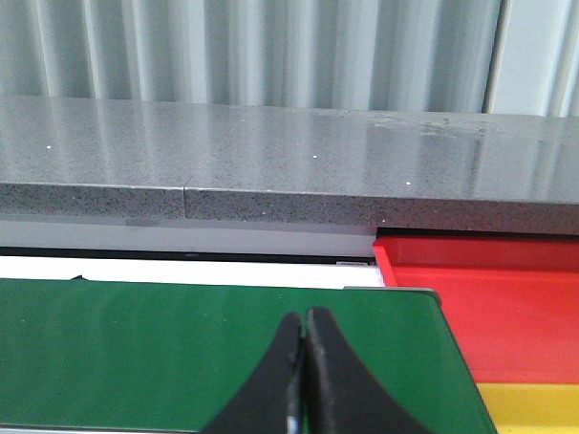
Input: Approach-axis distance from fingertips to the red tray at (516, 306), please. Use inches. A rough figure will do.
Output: 13 inches.
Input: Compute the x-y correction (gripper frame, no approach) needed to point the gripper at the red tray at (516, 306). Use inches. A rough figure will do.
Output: Right 8 inches, then down 7 inches.
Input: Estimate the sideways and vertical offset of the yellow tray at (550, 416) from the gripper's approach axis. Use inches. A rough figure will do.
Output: Right 7 inches, then down 7 inches.
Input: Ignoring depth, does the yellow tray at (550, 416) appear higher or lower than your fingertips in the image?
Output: Lower.
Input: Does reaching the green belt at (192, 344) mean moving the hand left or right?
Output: Left.
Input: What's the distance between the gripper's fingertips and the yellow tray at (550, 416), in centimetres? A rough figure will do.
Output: 31 centimetres.
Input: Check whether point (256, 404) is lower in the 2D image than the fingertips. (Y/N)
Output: Y.
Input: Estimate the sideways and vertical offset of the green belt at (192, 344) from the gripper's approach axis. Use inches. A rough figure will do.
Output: Left 3 inches, then down 5 inches.
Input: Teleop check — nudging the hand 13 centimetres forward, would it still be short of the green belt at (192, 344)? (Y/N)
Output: Y.
